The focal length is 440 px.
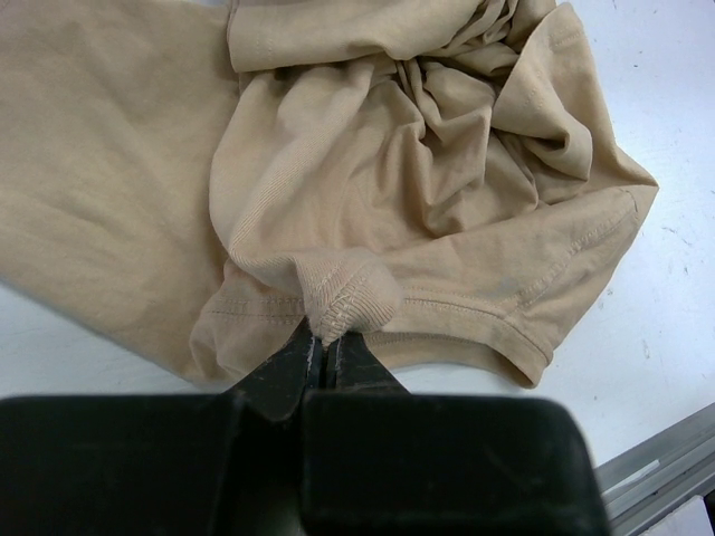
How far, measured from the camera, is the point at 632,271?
1.122 ft

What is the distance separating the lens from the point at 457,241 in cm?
25.3

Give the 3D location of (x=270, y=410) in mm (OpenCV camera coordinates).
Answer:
(-12, 22, 69)

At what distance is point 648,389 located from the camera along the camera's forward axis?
0.320 metres

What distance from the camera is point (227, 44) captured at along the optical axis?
0.826 ft

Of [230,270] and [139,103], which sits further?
[139,103]

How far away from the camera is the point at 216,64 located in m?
0.246

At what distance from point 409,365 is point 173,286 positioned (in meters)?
0.134

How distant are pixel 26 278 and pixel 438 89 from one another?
238 millimetres

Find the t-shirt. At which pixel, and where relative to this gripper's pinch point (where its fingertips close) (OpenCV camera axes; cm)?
(391, 168), offset (3.1, -7.9, 11.3)

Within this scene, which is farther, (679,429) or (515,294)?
(679,429)

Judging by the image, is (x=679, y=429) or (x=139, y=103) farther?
(x=679, y=429)

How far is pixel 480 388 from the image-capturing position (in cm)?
26.7

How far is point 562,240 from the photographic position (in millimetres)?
261

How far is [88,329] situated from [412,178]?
0.187m

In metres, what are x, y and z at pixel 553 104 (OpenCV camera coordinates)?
(0.115, -0.094, 0.244)

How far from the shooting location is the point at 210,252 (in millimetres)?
221

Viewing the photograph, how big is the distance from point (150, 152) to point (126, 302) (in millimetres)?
78
